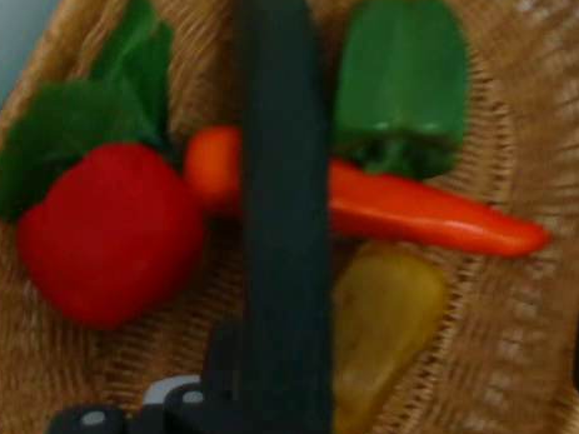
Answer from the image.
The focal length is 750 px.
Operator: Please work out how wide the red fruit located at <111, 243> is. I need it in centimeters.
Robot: 7.5 centimeters.
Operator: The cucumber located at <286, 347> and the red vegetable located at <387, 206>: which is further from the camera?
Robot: The red vegetable.
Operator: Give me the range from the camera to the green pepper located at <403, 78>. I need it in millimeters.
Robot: 331 millimeters.
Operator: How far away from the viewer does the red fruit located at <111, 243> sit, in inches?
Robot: 12.0 inches.
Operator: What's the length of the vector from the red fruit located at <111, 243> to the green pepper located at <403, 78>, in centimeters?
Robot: 14.4 centimeters.
